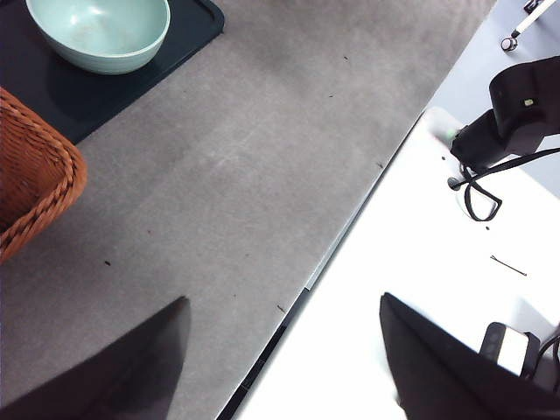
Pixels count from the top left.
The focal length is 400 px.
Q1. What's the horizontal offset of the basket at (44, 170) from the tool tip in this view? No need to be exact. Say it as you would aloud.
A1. nineteen centimetres left

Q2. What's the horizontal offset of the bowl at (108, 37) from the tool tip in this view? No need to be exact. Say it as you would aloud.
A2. nineteen centimetres left

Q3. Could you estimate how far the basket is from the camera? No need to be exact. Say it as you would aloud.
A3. thirty-one centimetres

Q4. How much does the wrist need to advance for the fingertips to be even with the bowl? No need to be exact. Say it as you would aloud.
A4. thirty-five centimetres

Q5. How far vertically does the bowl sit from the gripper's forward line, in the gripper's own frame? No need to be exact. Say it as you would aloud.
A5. nine centimetres up

